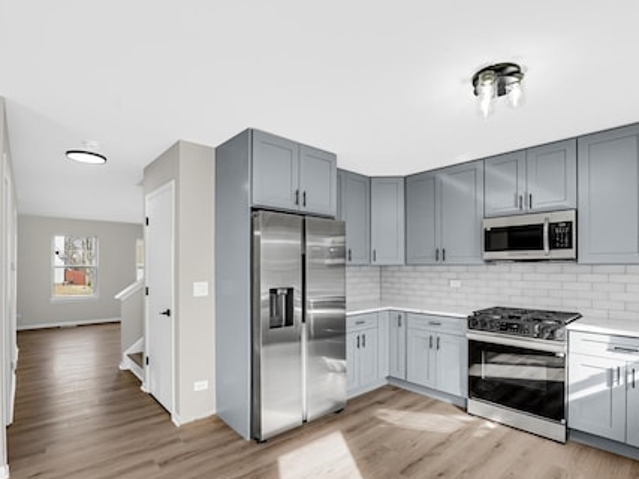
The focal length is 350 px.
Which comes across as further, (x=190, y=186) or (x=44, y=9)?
(x=190, y=186)

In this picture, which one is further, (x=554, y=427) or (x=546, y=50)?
(x=554, y=427)

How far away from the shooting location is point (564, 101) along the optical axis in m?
2.43

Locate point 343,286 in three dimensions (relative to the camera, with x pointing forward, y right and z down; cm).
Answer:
(336, 23, 47)

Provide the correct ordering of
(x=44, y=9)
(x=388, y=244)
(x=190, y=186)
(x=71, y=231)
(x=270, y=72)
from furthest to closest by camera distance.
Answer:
(x=71, y=231), (x=388, y=244), (x=190, y=186), (x=270, y=72), (x=44, y=9)

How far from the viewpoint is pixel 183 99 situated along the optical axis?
2.44m

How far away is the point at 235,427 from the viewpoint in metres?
2.90

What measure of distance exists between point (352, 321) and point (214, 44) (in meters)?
2.68

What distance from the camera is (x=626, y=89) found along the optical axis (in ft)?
7.46

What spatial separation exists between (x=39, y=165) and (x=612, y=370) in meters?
5.73

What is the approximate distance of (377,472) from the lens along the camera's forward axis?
7.51ft

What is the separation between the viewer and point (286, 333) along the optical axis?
2.91m

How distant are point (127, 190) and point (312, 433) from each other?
440 centimetres

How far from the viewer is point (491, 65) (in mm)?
2025

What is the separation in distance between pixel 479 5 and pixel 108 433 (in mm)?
3862

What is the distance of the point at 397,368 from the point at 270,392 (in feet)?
5.60

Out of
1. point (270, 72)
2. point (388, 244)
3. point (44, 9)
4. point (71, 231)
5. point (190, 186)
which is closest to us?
point (44, 9)

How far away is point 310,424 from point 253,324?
109 cm

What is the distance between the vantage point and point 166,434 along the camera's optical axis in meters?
2.87

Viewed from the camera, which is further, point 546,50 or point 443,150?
point 443,150

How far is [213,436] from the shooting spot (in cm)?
282

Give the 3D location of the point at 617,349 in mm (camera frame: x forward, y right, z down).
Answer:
(2470, 2151, 804)

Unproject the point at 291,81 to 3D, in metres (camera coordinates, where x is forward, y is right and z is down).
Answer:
(2.21, -0.17, -0.93)
